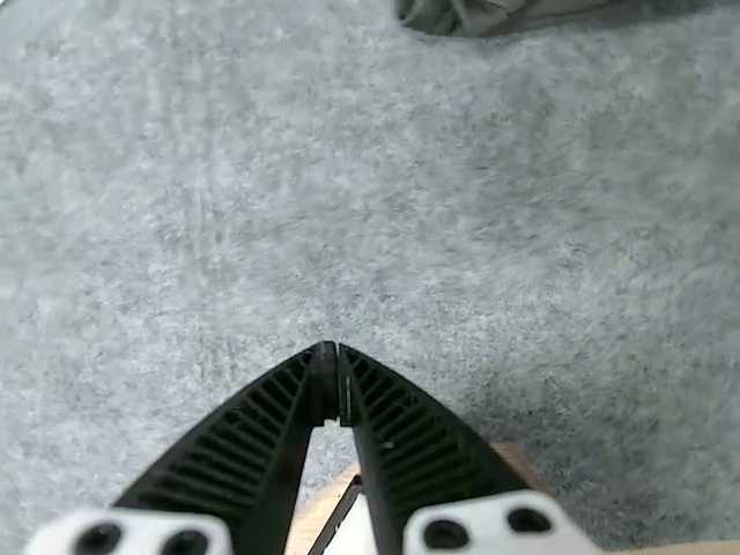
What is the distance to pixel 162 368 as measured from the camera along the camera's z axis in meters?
0.222

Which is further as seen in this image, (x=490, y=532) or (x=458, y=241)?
(x=458, y=241)

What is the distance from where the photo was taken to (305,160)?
196 mm

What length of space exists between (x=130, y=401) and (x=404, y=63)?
177mm

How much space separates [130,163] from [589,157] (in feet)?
0.559

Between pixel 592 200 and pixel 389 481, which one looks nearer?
pixel 389 481

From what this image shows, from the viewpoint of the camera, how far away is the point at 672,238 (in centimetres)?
19.4

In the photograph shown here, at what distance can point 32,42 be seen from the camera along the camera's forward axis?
195mm

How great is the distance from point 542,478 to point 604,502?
0.028 metres

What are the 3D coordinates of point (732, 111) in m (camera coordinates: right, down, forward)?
(0.131, -0.056, 0.183)

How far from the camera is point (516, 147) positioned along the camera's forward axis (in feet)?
0.626

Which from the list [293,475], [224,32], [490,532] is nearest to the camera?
[490,532]

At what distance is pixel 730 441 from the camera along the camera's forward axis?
209 millimetres

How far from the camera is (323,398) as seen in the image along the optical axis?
0.401 ft

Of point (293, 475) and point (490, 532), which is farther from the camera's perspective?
point (293, 475)

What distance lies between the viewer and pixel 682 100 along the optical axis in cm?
18.4

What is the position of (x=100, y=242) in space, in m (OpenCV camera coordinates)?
(-0.102, -0.012, 0.210)

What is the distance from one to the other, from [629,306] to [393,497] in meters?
0.154

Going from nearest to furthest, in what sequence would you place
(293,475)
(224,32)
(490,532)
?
(490,532), (293,475), (224,32)

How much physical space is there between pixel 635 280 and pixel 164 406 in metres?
0.196

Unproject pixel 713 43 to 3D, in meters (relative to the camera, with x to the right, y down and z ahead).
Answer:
(0.122, -0.078, 0.179)

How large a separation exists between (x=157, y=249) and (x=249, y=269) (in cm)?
3.7

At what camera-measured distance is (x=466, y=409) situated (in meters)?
0.214
